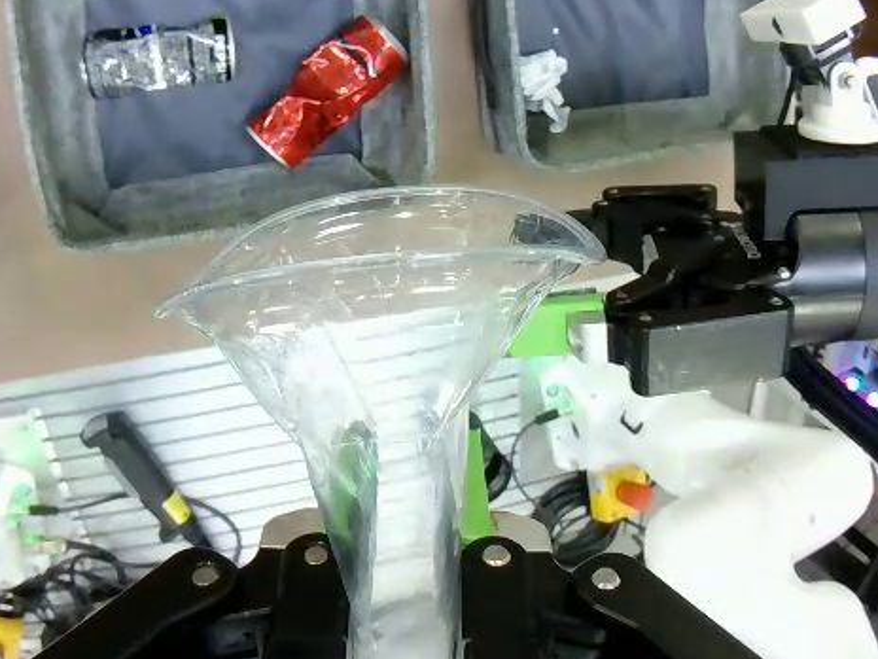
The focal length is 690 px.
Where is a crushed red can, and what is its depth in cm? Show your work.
Position in the image: (349, 69)
Opposite edges: (263, 146), (391, 33)
Span in the image = sqrt((391 - 263)^2 + (146 - 33)^2) = 171 px
Physical span: about 12.4 cm
Distance from the camera = focal length * physical span / span in the image = 690 * 12.4 / 171 = 50.0 cm
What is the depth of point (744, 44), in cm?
56.5
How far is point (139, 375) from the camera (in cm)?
74.3
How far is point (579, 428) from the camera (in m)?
0.82
